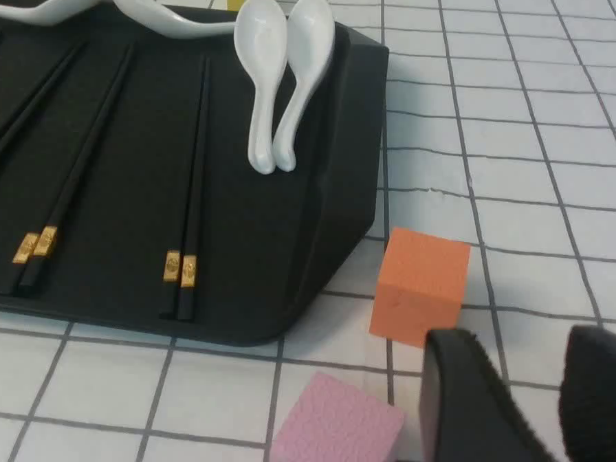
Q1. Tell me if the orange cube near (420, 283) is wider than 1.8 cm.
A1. Yep

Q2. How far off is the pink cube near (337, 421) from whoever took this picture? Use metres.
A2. 0.233 m.

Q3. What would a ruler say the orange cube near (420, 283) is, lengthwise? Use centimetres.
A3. Around 5.2 cm, longest side.

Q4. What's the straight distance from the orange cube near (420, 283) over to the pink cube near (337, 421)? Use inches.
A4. About 2.8 in.

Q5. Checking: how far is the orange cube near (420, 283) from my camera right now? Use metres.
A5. Its depth is about 0.269 m.

